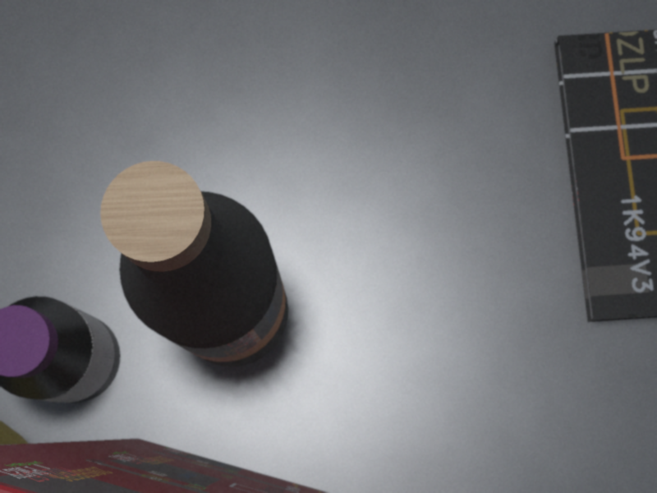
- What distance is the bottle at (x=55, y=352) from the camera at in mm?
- The bottle at (x=55, y=352) sits about 405 mm away.
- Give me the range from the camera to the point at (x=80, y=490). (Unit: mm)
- Somewhere near 230 mm.
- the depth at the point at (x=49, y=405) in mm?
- Somewhere near 487 mm.
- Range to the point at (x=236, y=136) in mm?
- 515 mm or so.
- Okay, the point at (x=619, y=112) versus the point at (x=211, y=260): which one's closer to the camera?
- The point at (x=211, y=260), by the look of it.
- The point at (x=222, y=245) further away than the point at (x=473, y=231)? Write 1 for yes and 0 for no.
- 0
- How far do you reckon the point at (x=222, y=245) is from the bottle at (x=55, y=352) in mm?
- About 132 mm, straight-line.
